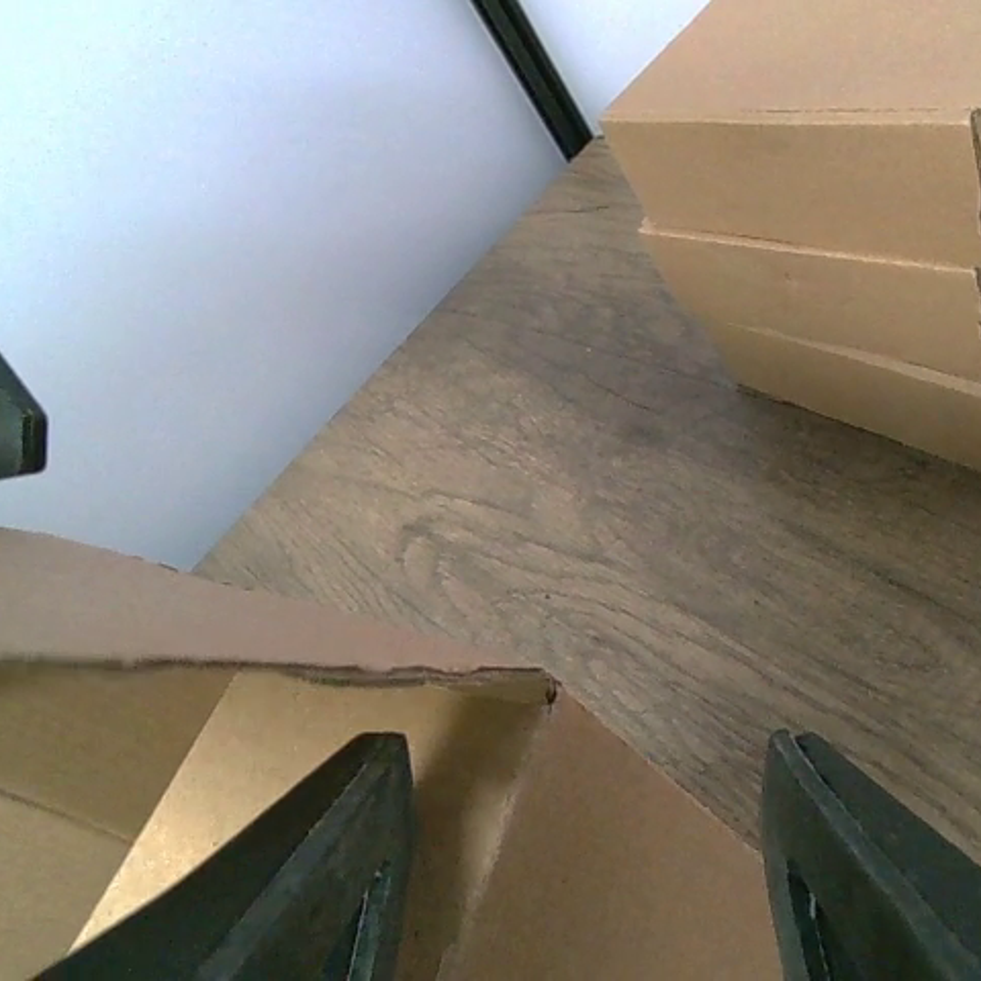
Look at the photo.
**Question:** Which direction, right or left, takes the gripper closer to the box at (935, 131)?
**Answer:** right

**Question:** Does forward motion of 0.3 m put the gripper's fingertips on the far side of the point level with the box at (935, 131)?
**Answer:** yes

